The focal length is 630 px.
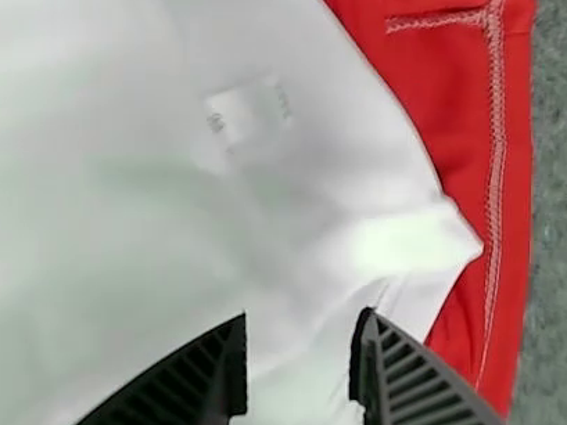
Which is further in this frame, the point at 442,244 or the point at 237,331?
the point at 442,244

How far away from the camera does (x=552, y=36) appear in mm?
220

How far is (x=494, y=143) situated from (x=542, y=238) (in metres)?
0.034

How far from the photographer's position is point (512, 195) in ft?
0.661

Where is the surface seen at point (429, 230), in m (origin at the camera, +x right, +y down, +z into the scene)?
(0.041, 0.005, 0.179)

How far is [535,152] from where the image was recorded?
206 mm

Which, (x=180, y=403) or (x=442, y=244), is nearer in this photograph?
(x=180, y=403)

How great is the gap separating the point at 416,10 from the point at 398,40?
1.2cm

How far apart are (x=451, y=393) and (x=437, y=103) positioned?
0.126 metres

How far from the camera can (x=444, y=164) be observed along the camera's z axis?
20.1cm

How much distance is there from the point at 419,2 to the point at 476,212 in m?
0.072

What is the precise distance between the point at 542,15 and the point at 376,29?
0.198 ft

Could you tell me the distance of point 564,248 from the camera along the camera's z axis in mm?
190

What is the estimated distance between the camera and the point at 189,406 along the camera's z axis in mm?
101

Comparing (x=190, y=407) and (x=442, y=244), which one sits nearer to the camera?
(x=190, y=407)

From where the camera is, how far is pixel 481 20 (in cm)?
21.5

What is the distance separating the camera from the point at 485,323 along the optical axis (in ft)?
0.614

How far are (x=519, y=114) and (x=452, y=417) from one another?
14.0cm

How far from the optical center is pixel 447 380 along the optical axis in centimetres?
10.4

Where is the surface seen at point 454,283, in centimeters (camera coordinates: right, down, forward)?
(5.0, 2.1, 18.5)

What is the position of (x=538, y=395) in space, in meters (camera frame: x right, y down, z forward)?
(0.071, 0.051, 0.177)
